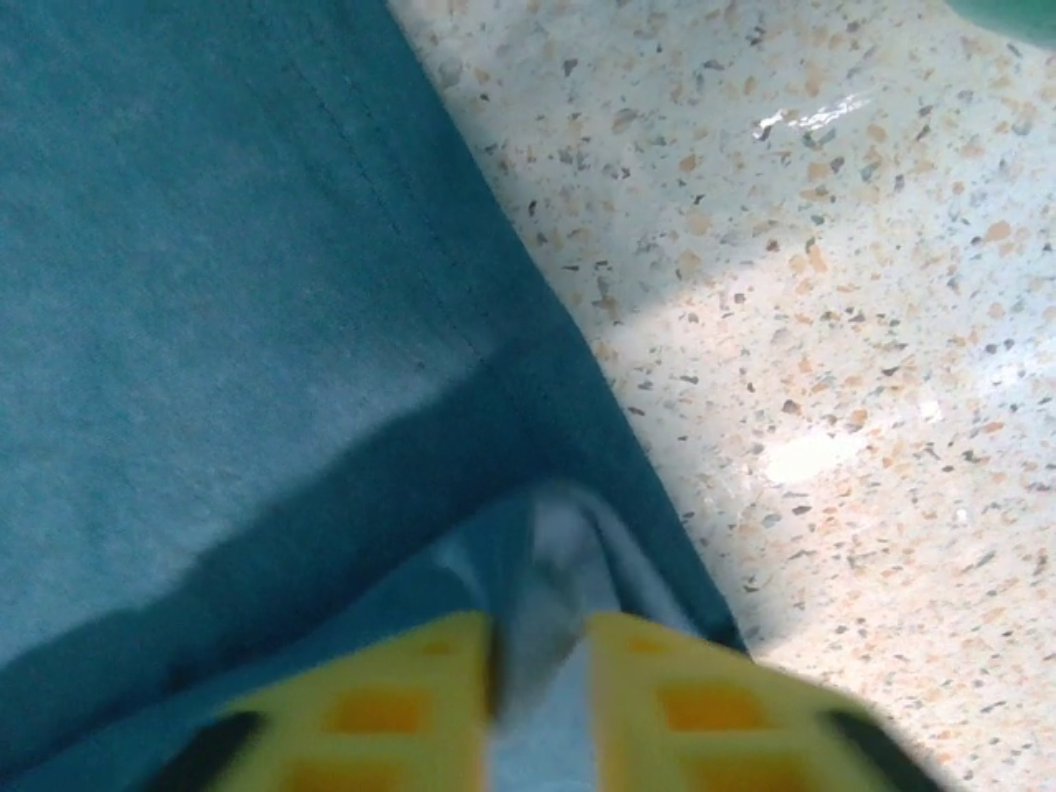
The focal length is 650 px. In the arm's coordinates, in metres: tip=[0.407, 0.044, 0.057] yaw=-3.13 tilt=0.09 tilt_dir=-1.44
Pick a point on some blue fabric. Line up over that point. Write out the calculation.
Blue fabric: pixel (287, 347)
Going straight down, the gripper lands at: (540, 502)
Offset right in the image ≈ -0.048 m
Offset up in the image ≈ 0.032 m
Image right, in the arm's axes = (cos(yaw), sin(yaw)) = (cos(-3.13), sin(-3.13)) = (-1.000, -0.012)
Image up, in the arm's axes = (-sin(yaw), cos(yaw)) = (0.012, -1.000)
Move = offset right × image right + offset up × image up = -0.048 × (-1.000, -0.012) + 0.032 × (0.012, -1.000) = (0.048, -0.031) m
Target = tip + move = (0.407, 0.044) + (0.048, -0.031) = (0.455, 0.013) m
Length of the move = √(0.048² + (-0.031)²) = 0.057 m
Already lined up (within 0.02 m)? 0.057 ≥ 0.02, so no
